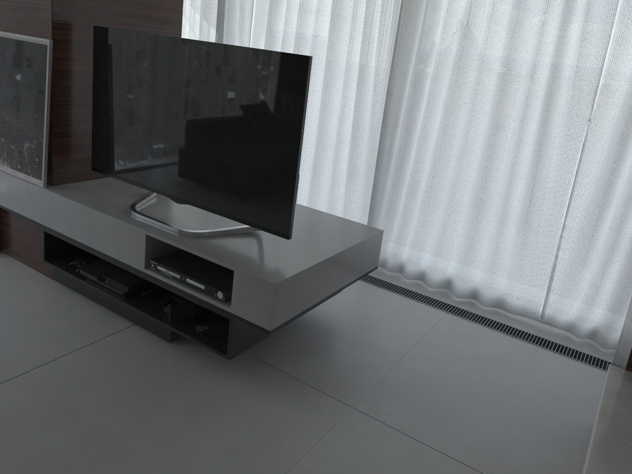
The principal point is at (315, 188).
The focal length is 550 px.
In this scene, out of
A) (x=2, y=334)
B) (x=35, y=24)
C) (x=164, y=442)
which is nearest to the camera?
(x=164, y=442)

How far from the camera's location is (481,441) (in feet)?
6.60

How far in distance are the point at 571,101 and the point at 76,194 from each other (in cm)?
246

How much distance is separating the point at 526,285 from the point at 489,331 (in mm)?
349

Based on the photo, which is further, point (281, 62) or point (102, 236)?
point (102, 236)

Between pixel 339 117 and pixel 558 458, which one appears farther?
pixel 339 117

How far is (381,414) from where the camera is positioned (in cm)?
209

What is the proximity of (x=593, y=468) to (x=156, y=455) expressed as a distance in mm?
1382

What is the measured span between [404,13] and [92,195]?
1944 millimetres

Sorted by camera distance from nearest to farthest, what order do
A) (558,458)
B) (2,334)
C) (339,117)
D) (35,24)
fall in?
(558,458) < (2,334) < (35,24) < (339,117)

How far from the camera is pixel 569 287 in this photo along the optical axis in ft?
9.31

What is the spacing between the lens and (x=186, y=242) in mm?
2200

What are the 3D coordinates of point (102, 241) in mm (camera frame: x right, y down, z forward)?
(-954, 238, 2440)

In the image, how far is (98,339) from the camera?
235 cm

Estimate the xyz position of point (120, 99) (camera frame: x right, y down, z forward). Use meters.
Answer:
(-0.91, -0.41, 2.54)

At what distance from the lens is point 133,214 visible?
243 centimetres

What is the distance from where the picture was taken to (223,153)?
7.34ft

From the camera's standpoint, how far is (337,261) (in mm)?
2299

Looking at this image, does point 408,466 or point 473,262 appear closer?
point 408,466

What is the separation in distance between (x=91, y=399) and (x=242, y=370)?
22.9 inches

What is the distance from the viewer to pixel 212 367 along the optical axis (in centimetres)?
225

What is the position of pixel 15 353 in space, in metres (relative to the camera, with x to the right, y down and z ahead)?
(-1.20, 0.66, 2.18)

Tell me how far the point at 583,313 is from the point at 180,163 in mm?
2168
